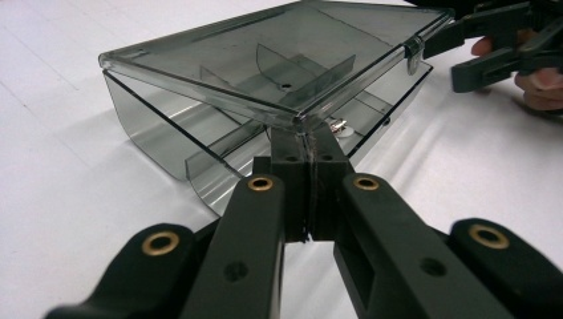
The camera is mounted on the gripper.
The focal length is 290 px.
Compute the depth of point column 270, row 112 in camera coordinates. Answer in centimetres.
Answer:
10.8 cm
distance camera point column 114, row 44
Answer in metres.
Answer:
0.243 m
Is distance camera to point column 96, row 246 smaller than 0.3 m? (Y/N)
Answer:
Y
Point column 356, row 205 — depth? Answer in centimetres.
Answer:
7.1 cm
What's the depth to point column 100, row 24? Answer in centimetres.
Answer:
26.0 cm
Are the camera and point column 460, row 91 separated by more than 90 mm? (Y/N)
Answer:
Y
